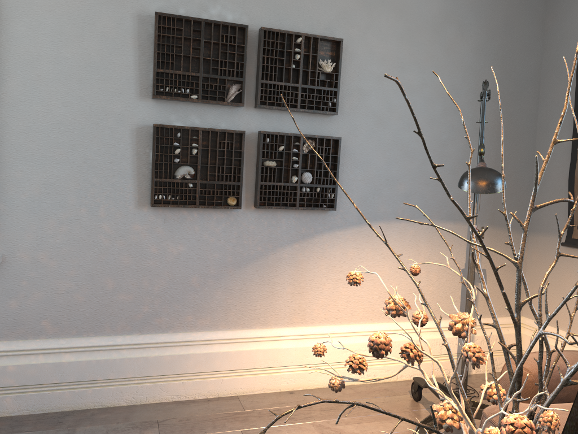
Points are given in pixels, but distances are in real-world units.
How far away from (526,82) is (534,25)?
1.21 ft

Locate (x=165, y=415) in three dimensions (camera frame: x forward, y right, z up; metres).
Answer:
(2.49, -0.62, -1.00)

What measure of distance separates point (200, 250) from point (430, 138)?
154cm

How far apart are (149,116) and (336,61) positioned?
107 cm

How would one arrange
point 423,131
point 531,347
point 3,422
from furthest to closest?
point 423,131
point 3,422
point 531,347

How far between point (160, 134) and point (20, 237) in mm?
831

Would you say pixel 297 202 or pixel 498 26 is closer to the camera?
pixel 297 202

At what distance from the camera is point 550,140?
320 centimetres

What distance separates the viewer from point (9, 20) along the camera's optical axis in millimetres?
2324

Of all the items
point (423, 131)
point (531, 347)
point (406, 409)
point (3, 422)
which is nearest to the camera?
point (531, 347)

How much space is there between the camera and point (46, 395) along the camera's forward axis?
8.04ft

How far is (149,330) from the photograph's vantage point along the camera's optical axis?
262cm

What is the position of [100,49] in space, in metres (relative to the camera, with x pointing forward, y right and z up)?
(2.45, -0.92, 0.80)

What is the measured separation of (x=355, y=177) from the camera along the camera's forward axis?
2.93 meters

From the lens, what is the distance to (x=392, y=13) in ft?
9.59

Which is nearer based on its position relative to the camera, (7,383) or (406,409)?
(7,383)

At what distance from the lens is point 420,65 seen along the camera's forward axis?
3007 mm

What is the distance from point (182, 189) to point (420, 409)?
68.0 inches

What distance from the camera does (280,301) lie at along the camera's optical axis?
2.84 metres

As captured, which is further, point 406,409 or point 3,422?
point 406,409

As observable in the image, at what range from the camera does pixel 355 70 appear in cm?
288

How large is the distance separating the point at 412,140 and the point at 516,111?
79cm

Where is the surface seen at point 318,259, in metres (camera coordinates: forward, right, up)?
(2.89, 0.17, -0.26)
